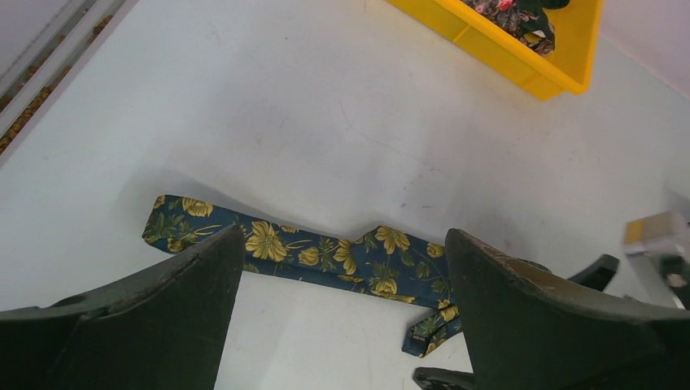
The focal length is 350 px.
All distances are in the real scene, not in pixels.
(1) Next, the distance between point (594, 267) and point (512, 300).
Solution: ~20.1cm
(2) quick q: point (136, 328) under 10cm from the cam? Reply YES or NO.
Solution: YES
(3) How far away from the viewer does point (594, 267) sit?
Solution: ~24.1cm
